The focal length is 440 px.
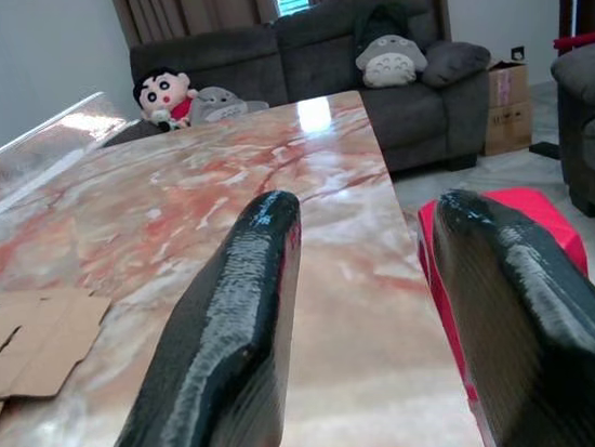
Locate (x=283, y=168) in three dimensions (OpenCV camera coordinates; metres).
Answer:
(-0.019, -0.073, 0.576)

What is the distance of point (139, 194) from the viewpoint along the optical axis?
24.68 inches

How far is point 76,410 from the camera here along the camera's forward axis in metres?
0.268

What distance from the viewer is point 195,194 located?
56.6 cm

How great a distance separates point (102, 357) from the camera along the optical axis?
308 mm

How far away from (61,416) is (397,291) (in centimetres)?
22.5

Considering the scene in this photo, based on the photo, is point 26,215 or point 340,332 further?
point 26,215

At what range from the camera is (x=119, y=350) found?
12.25 inches

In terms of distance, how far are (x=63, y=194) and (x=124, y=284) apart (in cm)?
42.5

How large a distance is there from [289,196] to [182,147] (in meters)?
0.760

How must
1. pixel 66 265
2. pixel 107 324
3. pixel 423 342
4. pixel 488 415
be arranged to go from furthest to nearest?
pixel 66 265, pixel 107 324, pixel 423 342, pixel 488 415

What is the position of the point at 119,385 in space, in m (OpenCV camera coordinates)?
(-0.113, 0.102, 0.278)

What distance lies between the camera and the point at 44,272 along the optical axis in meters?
0.463

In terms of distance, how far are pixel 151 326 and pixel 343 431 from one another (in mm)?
175

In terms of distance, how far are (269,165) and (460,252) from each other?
0.528 meters

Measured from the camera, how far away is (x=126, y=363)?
11.71 inches

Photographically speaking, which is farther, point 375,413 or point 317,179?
point 317,179

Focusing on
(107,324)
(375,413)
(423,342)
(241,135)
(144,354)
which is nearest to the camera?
(375,413)

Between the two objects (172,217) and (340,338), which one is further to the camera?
(172,217)

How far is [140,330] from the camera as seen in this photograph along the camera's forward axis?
1.070ft

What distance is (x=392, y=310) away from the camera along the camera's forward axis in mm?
284

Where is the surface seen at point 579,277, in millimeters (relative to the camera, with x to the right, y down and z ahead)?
(40, 8, 62)

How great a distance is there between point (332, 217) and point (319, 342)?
0.165 m
